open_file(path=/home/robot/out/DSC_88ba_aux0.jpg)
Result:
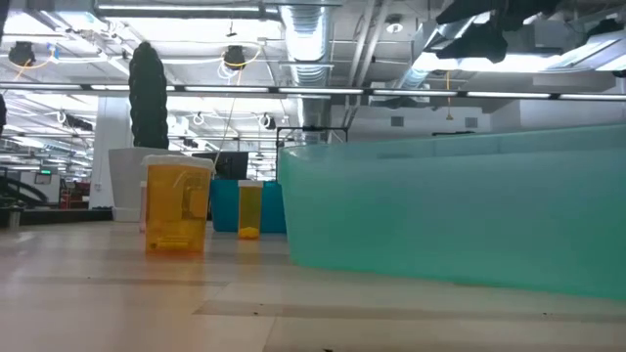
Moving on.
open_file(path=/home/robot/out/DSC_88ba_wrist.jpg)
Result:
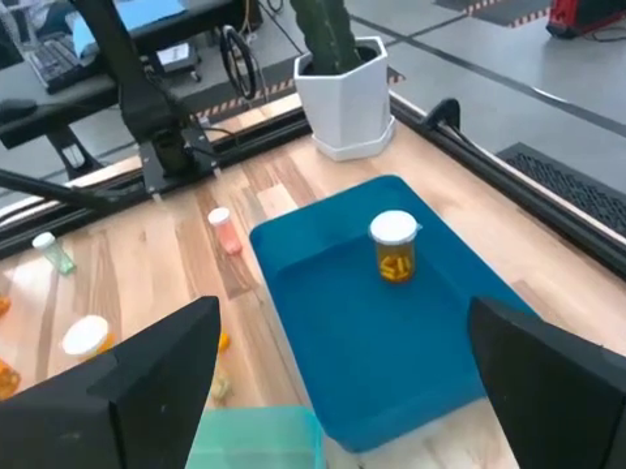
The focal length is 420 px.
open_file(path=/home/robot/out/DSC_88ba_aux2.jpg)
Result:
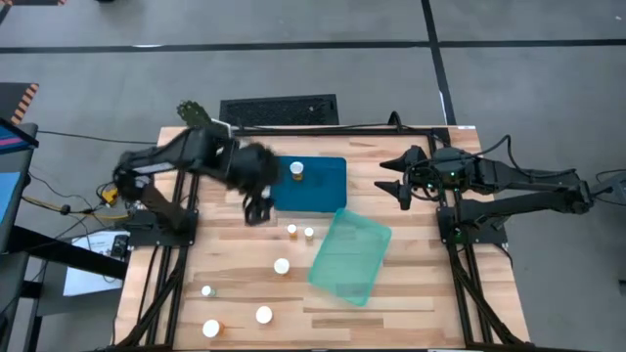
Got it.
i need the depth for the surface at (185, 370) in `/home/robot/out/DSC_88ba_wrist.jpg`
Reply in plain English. From where the picture was taken, the surface at (185, 370) in `/home/robot/out/DSC_88ba_wrist.jpg` is about 83 mm away.
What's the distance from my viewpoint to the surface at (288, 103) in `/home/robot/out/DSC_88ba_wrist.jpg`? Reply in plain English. The depth of the surface at (288, 103) in `/home/robot/out/DSC_88ba_wrist.jpg` is 889 mm.
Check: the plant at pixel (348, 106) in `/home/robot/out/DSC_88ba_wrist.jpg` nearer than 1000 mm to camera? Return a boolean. True
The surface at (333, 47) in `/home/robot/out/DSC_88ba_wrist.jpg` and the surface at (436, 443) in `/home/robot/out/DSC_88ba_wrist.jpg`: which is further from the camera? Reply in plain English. Of the surface at (333, 47) in `/home/robot/out/DSC_88ba_wrist.jpg` and the surface at (436, 443) in `/home/robot/out/DSC_88ba_wrist.jpg`, the one sitting further away is the surface at (333, 47) in `/home/robot/out/DSC_88ba_wrist.jpg`.
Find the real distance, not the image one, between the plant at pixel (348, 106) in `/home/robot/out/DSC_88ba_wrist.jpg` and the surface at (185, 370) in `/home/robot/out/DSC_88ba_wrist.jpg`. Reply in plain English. Measured in 3D, the distance from the plant at pixel (348, 106) in `/home/robot/out/DSC_88ba_wrist.jpg` to the surface at (185, 370) in `/home/robot/out/DSC_88ba_wrist.jpg` is 576 mm.
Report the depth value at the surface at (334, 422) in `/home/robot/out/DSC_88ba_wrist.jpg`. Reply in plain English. From the lens, the surface at (334, 422) in `/home/robot/out/DSC_88ba_wrist.jpg` is about 366 mm away.
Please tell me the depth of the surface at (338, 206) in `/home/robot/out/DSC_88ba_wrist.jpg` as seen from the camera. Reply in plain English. Looking through the camera, the surface at (338, 206) in `/home/robot/out/DSC_88ba_wrist.jpg` is about 501 mm away.
